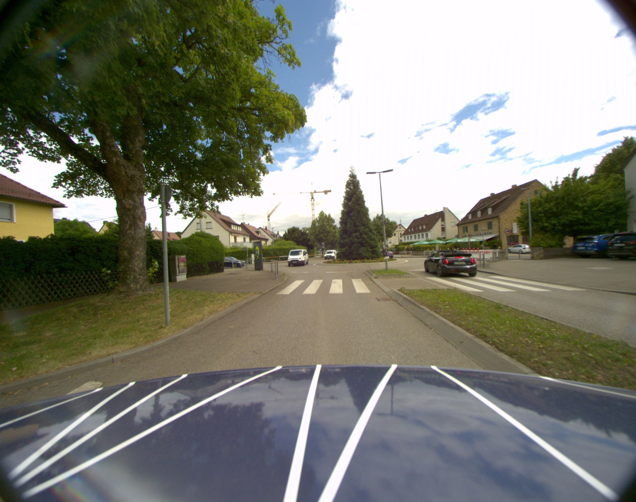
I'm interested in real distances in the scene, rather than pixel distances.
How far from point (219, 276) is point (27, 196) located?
1733 cm

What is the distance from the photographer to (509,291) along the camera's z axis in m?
8.00

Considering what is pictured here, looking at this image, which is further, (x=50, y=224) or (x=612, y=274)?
(x=50, y=224)

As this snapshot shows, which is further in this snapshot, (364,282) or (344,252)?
(344,252)

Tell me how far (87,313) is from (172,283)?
6846 mm

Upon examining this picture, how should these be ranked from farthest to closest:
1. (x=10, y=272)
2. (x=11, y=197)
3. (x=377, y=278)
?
1. (x=11, y=197)
2. (x=377, y=278)
3. (x=10, y=272)

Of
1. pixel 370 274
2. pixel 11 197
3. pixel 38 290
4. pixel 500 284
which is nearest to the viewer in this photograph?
pixel 38 290

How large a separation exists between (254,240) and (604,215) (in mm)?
57740

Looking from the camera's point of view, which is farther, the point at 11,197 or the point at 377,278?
the point at 11,197

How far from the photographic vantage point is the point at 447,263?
36.7ft

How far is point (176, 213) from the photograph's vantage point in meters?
11.9

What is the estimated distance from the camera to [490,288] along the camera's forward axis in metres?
8.71

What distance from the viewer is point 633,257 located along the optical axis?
12.7m

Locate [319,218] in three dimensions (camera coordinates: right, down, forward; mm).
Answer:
(6, -8707, 54751)

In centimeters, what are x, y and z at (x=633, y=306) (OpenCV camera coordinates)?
(798, 134, 567)

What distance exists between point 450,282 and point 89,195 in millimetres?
17312

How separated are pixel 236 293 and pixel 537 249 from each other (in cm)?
2228

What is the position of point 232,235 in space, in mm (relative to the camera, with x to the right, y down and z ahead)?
(-17076, -3449, 43889)

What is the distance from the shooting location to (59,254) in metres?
7.54

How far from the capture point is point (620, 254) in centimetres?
1306

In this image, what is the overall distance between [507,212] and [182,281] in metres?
48.4

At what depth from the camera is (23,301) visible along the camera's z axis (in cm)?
651

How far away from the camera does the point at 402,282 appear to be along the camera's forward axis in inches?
420
